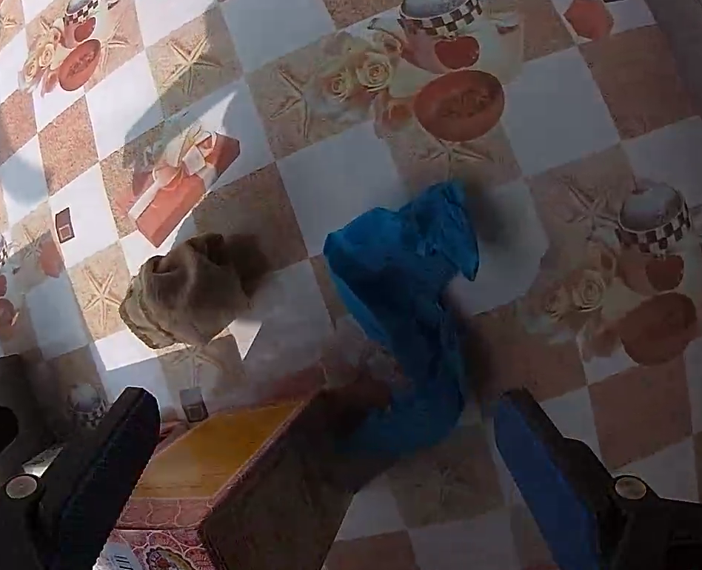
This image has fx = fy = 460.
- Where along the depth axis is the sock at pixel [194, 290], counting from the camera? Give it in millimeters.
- about 232 millimeters
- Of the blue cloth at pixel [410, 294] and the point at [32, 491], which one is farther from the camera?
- the blue cloth at pixel [410, 294]
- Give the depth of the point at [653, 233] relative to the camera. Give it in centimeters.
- about 21.8 centimeters
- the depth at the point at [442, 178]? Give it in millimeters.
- about 244 millimeters
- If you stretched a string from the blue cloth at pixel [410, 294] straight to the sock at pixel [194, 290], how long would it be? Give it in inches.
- about 4.5 inches
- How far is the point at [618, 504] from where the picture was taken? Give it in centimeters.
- about 6.7 centimeters
